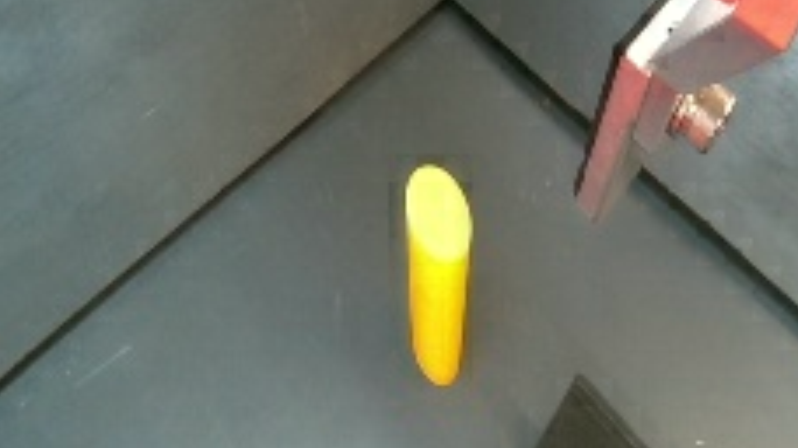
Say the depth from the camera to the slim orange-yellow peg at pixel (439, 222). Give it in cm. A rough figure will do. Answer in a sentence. The distance from the camera to the slim orange-yellow peg at pixel (439, 222) is 21 cm.
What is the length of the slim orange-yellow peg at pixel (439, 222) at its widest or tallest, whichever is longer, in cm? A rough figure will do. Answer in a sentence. In the real world, the longest dimension of the slim orange-yellow peg at pixel (439, 222) is about 10 cm.
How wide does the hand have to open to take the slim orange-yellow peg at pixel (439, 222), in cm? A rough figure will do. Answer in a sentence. The breadth of the slim orange-yellow peg at pixel (439, 222) is about 2 cm.
